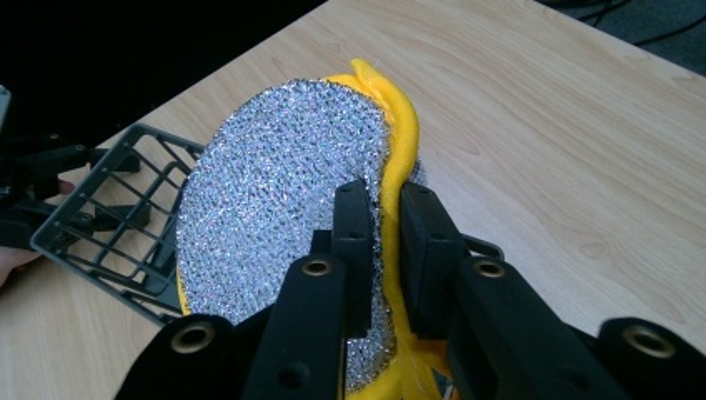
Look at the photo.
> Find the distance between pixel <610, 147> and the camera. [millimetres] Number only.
273
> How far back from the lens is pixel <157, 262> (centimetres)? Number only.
28.2
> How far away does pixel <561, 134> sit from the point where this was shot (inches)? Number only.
11.3
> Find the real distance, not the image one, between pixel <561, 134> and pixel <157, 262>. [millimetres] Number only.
335
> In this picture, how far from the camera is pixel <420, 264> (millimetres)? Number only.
79
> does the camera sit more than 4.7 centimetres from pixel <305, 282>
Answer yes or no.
yes
